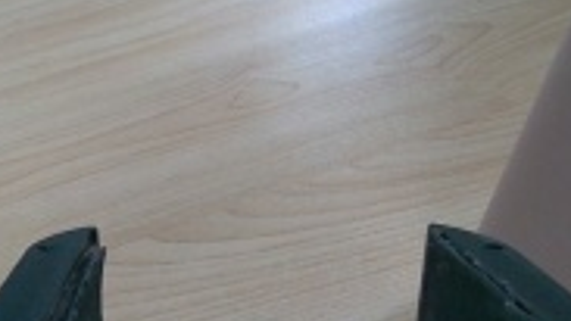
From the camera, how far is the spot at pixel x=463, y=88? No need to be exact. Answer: roughly 12 inches
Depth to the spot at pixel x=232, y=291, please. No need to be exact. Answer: roughly 9 inches
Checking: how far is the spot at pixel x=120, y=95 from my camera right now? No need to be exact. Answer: roughly 11 inches
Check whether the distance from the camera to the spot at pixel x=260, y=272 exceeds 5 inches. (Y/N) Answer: Y
